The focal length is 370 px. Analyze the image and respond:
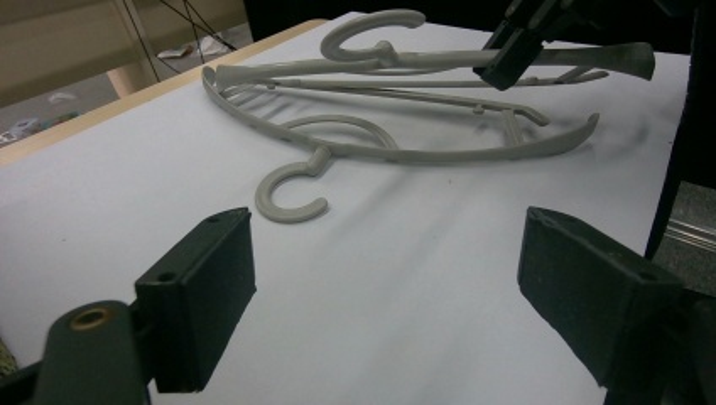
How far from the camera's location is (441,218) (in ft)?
0.876

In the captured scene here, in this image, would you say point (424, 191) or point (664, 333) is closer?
point (664, 333)

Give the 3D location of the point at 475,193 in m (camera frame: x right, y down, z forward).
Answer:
(0.091, -0.007, 0.285)

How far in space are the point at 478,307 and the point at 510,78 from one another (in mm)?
166

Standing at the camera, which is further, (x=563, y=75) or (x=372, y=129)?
(x=563, y=75)

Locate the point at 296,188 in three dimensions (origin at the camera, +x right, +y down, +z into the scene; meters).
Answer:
(-0.051, -0.012, 0.302)

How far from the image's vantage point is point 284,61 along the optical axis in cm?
50.2

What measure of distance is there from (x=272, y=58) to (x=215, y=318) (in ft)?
1.638

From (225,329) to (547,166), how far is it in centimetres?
29.8

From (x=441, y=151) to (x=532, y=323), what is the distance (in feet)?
0.564

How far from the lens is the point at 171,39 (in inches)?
60.43

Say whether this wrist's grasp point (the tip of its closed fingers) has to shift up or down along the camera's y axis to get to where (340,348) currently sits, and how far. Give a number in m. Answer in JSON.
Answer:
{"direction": "down", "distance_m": 0.072}

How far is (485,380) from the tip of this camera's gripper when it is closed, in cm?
11.9

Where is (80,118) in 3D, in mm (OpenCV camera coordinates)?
(-356, -107, 464)

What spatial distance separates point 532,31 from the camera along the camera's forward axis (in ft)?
0.800

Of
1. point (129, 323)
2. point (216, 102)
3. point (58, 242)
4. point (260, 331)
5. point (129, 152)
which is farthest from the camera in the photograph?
point (216, 102)

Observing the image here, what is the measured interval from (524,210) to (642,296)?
21.8 cm

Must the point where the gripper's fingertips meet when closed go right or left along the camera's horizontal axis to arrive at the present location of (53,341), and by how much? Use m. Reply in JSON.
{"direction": "left", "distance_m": 0.057}

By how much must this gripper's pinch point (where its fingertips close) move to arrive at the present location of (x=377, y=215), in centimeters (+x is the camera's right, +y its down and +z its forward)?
(0.5, 0.2, 16.0)

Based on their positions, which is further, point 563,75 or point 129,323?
point 563,75

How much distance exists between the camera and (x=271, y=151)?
0.345 meters

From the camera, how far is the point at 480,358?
0.190 meters

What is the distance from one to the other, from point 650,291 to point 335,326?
168mm

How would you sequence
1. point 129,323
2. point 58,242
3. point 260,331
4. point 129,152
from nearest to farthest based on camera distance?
point 129,323 < point 260,331 < point 58,242 < point 129,152

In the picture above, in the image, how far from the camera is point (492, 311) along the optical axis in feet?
0.687

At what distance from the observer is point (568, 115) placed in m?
0.361

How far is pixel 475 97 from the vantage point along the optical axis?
1.298ft
